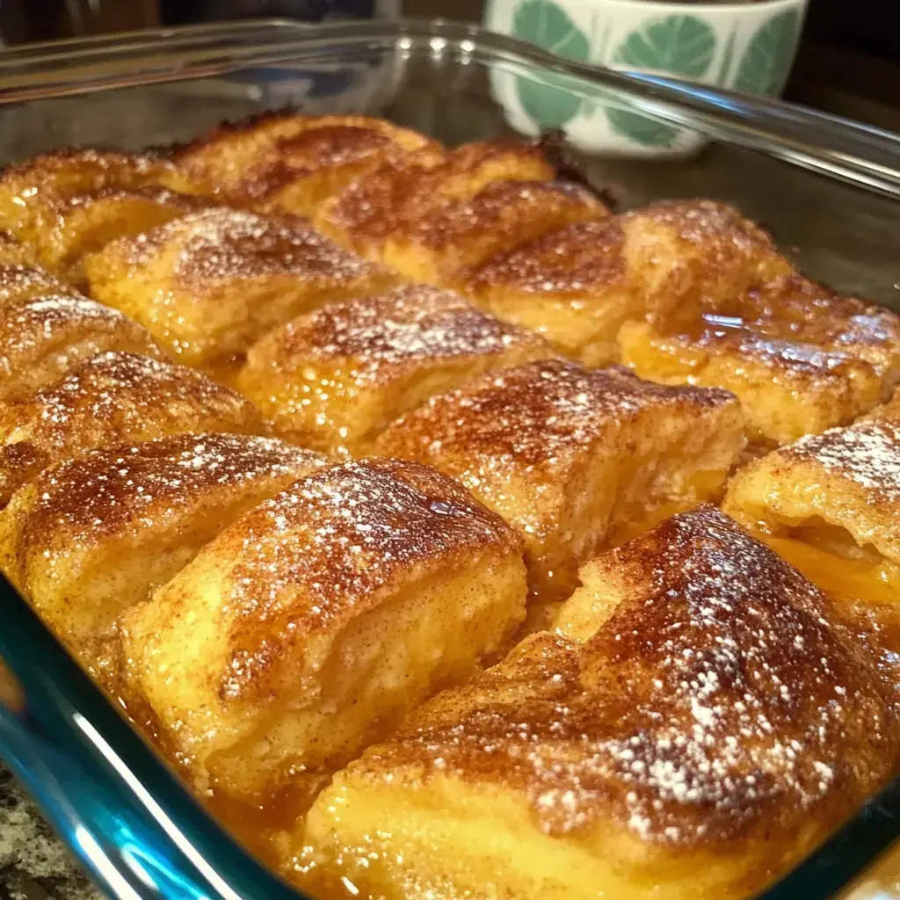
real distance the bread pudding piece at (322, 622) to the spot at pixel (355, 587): 1.0 cm
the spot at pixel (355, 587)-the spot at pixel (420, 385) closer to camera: The spot at pixel (355, 587)
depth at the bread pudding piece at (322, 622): 28.0 cm
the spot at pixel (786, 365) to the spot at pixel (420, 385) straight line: 9.5 cm
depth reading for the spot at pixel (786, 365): 39.6 cm
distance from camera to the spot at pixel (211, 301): 41.2 cm
